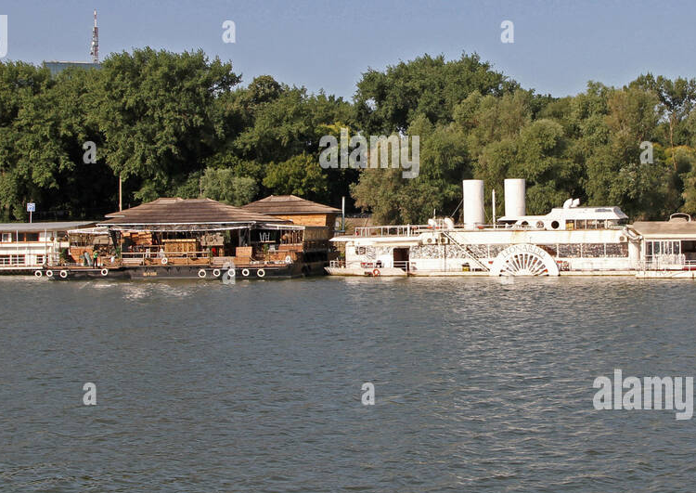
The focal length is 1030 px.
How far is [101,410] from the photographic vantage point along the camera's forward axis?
100 feet

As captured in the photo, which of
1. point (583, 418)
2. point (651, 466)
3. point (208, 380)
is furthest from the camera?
point (208, 380)

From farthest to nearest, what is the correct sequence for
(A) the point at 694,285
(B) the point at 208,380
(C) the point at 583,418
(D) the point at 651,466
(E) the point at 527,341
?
(A) the point at 694,285
(E) the point at 527,341
(B) the point at 208,380
(C) the point at 583,418
(D) the point at 651,466

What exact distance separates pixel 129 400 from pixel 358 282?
44.1 m

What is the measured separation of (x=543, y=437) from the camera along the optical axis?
26.3m

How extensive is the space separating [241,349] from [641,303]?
80.8 ft

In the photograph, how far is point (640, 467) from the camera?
23.6 meters

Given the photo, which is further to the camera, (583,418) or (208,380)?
(208,380)

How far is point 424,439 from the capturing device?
26.5 meters

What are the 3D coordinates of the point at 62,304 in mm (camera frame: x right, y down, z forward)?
(-16836, 3432, 61599)

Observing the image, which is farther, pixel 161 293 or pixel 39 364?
pixel 161 293

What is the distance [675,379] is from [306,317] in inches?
901

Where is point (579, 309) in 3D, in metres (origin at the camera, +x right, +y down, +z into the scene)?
(11.98, 3.26, 53.42)

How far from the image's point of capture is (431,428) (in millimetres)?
27645

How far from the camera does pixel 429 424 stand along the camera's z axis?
1105 inches

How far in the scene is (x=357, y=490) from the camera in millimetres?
22260

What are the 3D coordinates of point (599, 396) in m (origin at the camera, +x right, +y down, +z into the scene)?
(7.51, 4.47, 30.88)

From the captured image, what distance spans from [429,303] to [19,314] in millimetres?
22543

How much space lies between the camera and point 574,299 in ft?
193

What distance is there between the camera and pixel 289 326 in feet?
161

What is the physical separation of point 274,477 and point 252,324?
26.9 meters

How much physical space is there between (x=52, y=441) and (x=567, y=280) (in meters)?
50.5
